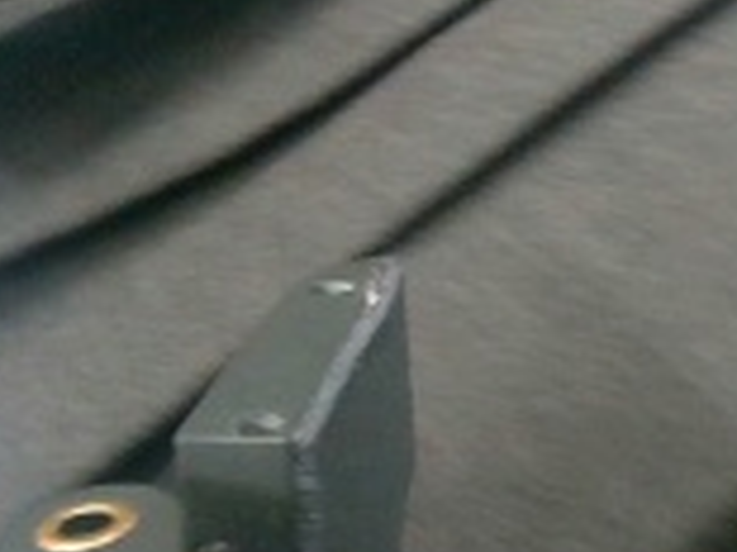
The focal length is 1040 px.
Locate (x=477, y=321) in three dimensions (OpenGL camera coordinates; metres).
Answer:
(0.014, -0.006, -0.128)

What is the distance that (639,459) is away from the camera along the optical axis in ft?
0.354

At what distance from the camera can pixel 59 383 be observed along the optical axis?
159mm

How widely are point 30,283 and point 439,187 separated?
94 mm

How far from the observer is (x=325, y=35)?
210 millimetres

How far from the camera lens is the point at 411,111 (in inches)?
6.67

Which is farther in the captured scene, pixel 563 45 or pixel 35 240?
pixel 35 240

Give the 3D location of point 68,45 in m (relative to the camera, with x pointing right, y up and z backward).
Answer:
(-0.060, 0.047, -0.236)

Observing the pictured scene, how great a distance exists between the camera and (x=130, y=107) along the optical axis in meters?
0.224

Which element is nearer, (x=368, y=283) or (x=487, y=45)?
(x=368, y=283)

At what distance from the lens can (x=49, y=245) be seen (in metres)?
0.211

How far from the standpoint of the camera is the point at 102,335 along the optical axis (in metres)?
0.168

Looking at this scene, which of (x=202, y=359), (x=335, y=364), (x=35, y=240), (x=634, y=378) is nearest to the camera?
(x=335, y=364)

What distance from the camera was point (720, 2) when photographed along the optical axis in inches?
5.93

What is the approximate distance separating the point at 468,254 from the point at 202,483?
7.2cm

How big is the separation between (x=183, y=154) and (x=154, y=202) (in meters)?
0.010

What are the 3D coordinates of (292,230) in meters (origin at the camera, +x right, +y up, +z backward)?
(-0.010, 0.006, -0.160)

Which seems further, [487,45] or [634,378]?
[487,45]

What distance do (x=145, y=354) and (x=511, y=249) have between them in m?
0.054

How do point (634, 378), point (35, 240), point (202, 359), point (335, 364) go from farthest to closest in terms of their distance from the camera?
1. point (35, 240)
2. point (202, 359)
3. point (634, 378)
4. point (335, 364)

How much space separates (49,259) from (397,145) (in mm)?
80

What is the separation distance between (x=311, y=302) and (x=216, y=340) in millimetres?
54

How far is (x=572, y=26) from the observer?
16.1 centimetres
